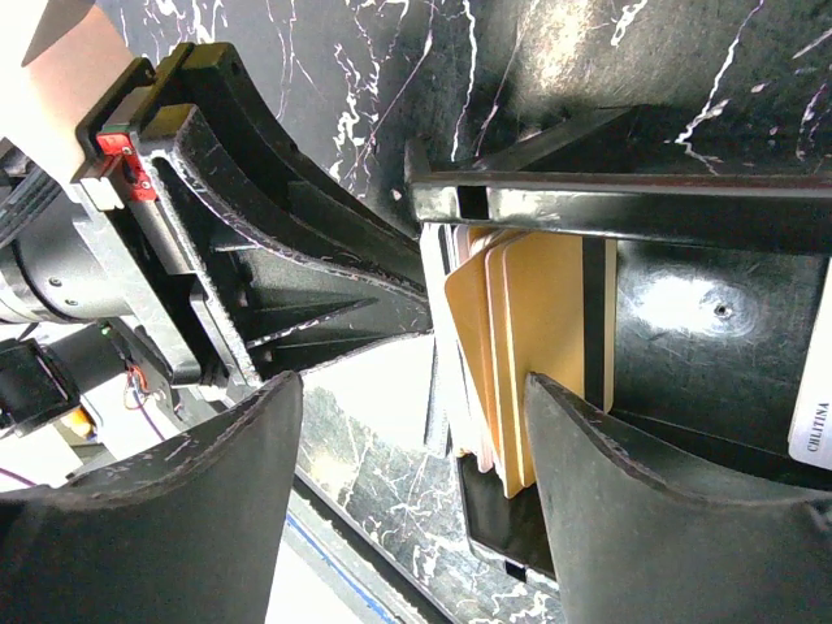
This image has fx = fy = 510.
(1) If the gripper moved left, as seen from its wrist camera, would that carry it toward the white printed card at 813,403? Format: JSON
Solution: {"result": "no"}
(2) Suppose a robot must pull the deeper black tray at 624,208, not push it, so it lines up with the image centre. Which side of the deeper black tray at 624,208 should the gripper hold, left or right? Format: JSON
Solution: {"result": "left"}
